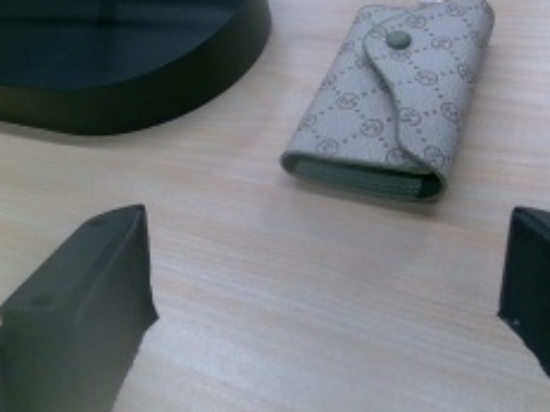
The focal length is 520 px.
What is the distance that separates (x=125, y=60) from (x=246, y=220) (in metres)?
0.143

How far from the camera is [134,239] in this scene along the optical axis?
0.093 metres

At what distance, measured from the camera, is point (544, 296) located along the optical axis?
85mm

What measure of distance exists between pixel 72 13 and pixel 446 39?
24.9 cm

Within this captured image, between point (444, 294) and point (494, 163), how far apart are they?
0.062m

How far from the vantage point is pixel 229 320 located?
180 mm

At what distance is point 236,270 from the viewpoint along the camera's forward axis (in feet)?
0.630

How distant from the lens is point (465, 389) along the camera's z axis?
15.1cm

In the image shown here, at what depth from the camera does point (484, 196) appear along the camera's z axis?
192 millimetres

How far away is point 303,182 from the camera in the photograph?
21.3cm

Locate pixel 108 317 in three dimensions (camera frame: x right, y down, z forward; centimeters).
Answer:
(-2.6, 1.7, 8.1)

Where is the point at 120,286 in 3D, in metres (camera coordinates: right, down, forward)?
(-0.025, 0.013, 0.085)

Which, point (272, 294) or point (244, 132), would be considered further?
point (244, 132)

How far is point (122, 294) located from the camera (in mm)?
87

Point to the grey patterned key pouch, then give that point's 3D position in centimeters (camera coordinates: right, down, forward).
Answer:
(396, 98), at (4.5, -4.0, 19.3)

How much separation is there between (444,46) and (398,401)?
5.51 inches

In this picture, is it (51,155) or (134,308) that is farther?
(51,155)

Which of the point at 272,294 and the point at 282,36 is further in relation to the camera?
the point at 282,36
